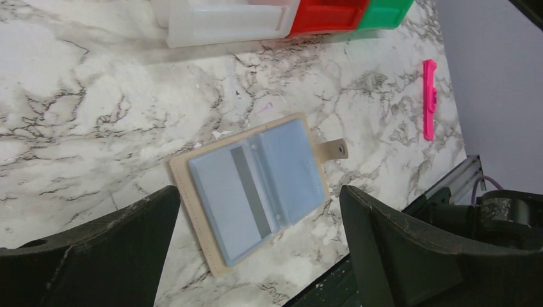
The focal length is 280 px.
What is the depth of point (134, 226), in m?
0.098
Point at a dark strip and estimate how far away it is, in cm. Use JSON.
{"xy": [238, 155], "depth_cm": 24.3}
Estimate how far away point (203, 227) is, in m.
0.222
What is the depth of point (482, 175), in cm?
67.3
